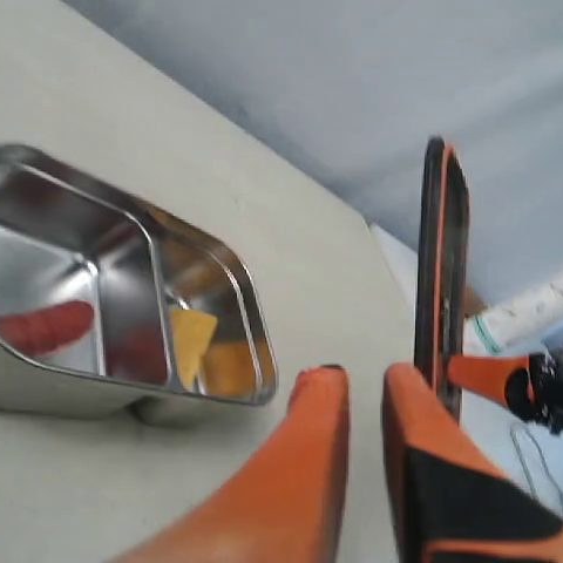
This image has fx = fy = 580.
Measured at the fingertips, my distance to the sausage at column 41, row 331 is 28 centimetres.
